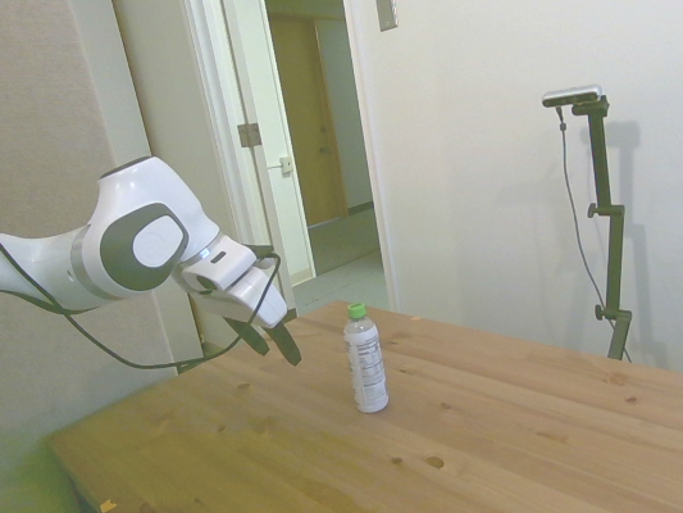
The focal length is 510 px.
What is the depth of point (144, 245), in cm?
56.1
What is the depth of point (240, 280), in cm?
64.7
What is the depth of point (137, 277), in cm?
55.5
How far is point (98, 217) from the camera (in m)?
0.565
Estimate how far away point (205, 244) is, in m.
0.653
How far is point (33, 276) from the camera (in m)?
0.574
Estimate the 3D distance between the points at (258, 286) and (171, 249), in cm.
11.4
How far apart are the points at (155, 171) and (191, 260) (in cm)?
11.8
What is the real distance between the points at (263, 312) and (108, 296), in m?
0.174
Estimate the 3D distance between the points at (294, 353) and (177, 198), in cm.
27.5
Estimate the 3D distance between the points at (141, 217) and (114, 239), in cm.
3.9
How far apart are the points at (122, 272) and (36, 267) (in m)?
0.120
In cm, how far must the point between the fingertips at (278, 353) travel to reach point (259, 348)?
4.1
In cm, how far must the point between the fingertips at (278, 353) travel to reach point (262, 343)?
4.2
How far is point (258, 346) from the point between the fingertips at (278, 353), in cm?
4.2
